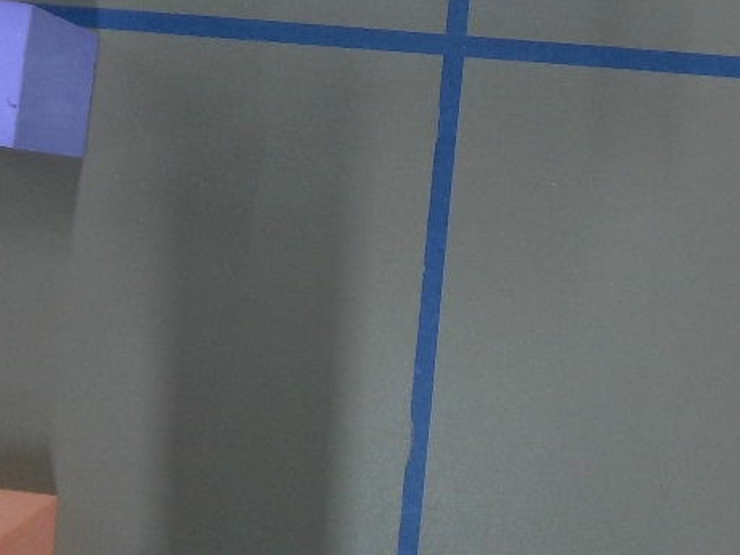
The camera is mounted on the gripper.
(1) Not the pixel distance, the real one: how far is the spot at (508, 371) from the spot at (524, 42), in inches? Roughly is fine. Tell me briefly.
Solution: Looks like 6 in.
(2) How far is the spot at (122, 153) from where the picture was taken, in inches? Roughly is fine. Tell me briefly.
Solution: Looks like 15 in.
(3) Report the depth value at the spot at (270, 29). Measure in inches. Roughly is fine. Answer in a sentence.
Solution: The camera is 14 in from the spot at (270, 29).
